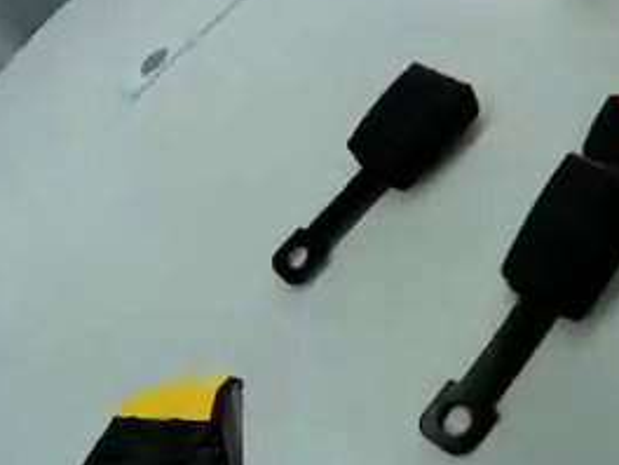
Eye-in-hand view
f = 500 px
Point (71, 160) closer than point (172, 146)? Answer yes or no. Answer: no
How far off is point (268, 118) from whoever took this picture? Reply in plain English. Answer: I'd estimate 0.378 m.
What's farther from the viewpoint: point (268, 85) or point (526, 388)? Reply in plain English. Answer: That would be point (268, 85).
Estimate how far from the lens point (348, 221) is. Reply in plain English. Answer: I'd say 0.293 m.
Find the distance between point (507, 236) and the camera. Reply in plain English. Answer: I'd estimate 0.250 m.
